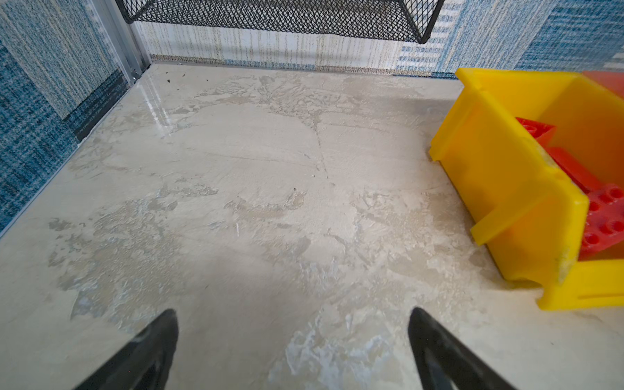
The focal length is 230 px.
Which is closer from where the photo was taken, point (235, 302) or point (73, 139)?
point (235, 302)

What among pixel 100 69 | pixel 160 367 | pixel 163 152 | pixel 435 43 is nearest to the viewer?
pixel 160 367

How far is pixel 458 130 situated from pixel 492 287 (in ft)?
0.41

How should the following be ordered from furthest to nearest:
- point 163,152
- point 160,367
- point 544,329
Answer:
1. point 163,152
2. point 544,329
3. point 160,367

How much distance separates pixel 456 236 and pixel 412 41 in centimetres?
19.0

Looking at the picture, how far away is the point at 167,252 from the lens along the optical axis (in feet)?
0.57

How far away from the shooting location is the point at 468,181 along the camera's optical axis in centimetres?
21.8

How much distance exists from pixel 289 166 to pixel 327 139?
2.36 inches

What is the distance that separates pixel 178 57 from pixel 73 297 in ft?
1.14

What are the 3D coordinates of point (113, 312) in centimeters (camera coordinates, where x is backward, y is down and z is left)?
(-14.8, 7.4, 13.3)

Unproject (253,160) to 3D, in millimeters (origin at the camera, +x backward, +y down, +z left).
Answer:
(-240, -34, 63)

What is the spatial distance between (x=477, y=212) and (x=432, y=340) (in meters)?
0.16

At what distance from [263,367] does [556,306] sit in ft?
0.58

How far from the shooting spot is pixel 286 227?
0.20 metres

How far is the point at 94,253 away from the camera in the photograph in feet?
0.55

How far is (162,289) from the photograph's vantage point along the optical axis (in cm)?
16.0

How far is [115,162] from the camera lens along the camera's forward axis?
0.721ft

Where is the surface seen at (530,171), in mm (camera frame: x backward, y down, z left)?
(-157, -14, -135)

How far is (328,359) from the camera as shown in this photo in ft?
0.49

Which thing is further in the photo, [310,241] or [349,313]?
[310,241]

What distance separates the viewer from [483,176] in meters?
0.20

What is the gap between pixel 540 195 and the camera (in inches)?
5.99

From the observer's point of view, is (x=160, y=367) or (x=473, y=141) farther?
(x=473, y=141)
